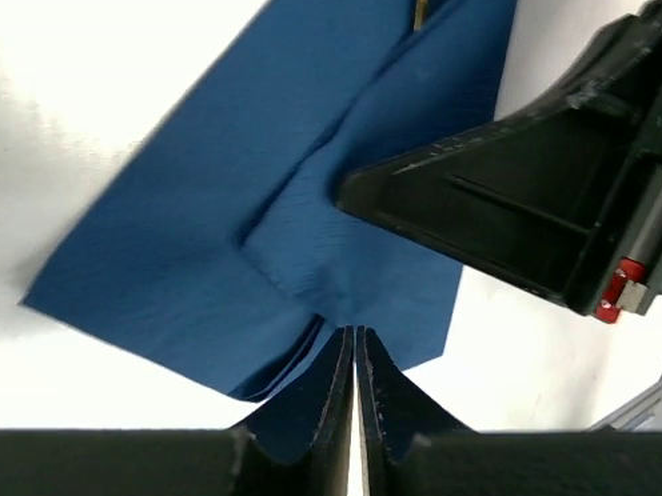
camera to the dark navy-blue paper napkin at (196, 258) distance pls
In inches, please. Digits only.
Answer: 6.4
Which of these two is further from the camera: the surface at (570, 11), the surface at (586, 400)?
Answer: surface at (586, 400)
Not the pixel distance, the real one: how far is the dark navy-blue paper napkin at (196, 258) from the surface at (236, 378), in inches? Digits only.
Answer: 2.1
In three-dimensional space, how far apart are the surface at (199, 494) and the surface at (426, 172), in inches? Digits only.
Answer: 5.9
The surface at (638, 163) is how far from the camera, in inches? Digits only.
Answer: 6.2
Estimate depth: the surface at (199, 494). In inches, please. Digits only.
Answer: 1.3
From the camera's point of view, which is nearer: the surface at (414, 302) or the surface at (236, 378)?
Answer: surface at (236, 378)
